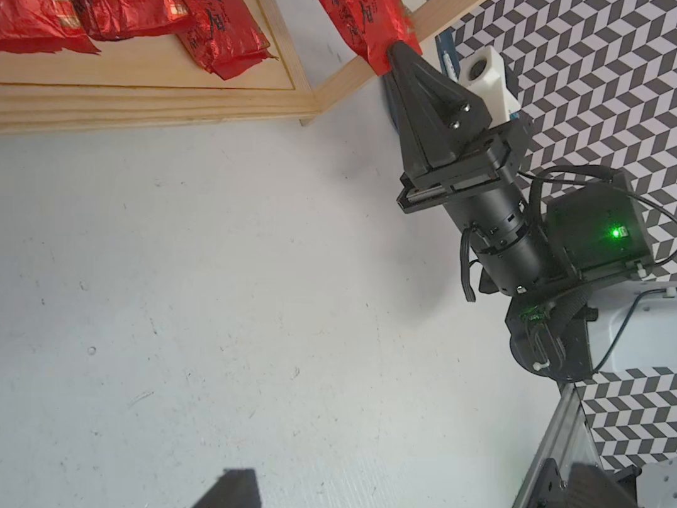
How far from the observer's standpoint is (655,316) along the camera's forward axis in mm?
284

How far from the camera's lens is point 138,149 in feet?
0.883

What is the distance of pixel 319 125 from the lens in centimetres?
39.8

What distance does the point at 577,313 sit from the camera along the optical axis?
0.306 meters

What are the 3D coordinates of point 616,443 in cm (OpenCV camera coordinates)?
(49.4, 31.5, 70.6)

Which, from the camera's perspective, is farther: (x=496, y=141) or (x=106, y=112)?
(x=496, y=141)

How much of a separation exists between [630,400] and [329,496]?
2.079 ft

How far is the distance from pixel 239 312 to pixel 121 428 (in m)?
0.087

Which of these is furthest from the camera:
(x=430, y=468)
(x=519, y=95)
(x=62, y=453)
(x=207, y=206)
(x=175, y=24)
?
(x=519, y=95)

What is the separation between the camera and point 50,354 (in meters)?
0.215

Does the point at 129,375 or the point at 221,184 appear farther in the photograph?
the point at 221,184

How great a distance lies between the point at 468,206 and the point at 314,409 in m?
0.177

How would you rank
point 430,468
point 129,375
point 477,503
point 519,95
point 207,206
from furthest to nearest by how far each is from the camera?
point 519,95
point 477,503
point 430,468
point 207,206
point 129,375

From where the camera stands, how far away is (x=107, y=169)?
9.96 inches

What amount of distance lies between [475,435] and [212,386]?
1.029 ft

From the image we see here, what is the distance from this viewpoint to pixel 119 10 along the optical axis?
0.759 feet

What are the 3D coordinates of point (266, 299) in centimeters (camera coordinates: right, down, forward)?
(-4.8, 3.1, 30.8)

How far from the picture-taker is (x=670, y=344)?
11.16 inches

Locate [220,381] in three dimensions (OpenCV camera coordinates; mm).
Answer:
(-69, 72, 269)

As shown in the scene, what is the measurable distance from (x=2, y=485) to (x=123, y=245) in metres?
0.109

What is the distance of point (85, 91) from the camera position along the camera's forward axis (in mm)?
232

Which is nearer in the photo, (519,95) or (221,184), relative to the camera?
(221,184)

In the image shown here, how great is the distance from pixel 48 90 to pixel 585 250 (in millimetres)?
331
